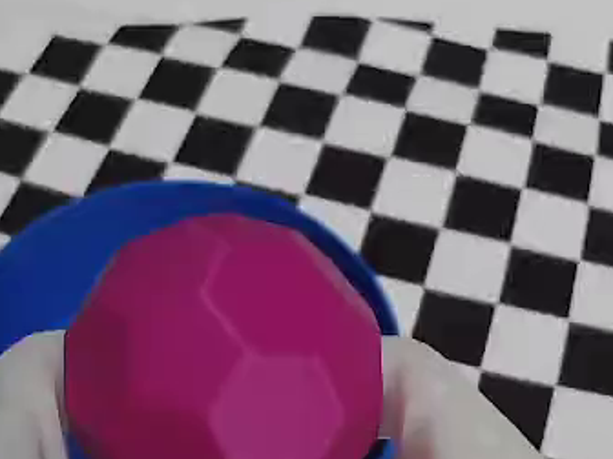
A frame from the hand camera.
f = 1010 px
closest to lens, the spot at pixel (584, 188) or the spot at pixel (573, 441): the spot at pixel (573, 441)
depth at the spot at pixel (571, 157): 297mm
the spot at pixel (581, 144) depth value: 300mm
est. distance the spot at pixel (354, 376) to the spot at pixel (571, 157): 209mm
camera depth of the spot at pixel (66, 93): 315mm
